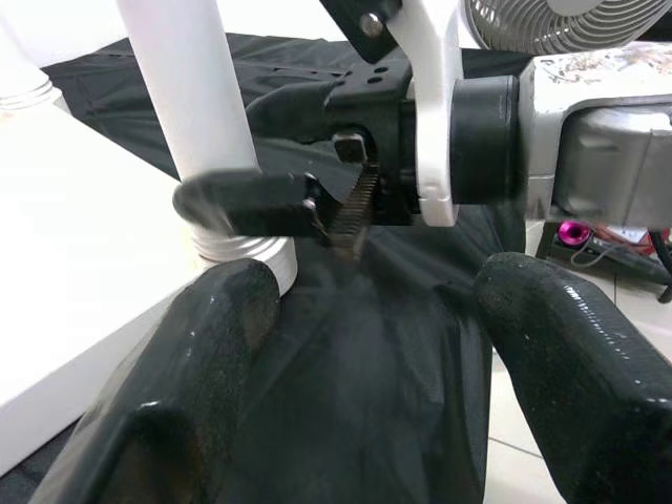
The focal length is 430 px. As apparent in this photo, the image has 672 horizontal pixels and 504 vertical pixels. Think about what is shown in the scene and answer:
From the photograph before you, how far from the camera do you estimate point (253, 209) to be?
15.0 cm

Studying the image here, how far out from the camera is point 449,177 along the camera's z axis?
0.141 metres

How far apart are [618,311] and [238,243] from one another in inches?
5.66

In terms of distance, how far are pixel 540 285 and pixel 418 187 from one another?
74 mm

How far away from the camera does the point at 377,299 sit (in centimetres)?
22.9

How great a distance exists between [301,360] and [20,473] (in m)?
0.115

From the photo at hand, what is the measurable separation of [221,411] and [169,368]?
0.49 inches

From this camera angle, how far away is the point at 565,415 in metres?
0.067

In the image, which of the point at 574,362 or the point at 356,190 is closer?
the point at 574,362

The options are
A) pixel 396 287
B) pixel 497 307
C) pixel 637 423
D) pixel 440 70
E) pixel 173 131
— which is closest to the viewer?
pixel 637 423

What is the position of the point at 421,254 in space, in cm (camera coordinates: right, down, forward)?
(4.7, 0.3, 25.1)

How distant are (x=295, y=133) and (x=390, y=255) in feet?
0.309

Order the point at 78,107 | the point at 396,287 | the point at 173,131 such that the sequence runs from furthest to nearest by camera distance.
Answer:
the point at 78,107
the point at 396,287
the point at 173,131

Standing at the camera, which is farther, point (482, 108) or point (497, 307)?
point (482, 108)

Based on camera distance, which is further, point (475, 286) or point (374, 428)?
point (374, 428)

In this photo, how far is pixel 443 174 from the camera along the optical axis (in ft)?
0.449

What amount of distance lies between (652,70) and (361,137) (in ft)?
0.279

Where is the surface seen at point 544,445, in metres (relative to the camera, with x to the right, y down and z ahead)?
(0.035, 0.034, 0.073)

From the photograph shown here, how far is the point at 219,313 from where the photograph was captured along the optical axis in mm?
72

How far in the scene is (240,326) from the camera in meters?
0.077

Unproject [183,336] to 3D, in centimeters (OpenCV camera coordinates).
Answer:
(-2.4, 1.3, 6.5)

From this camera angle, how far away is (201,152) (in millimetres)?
173

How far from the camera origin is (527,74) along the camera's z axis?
13.2 cm
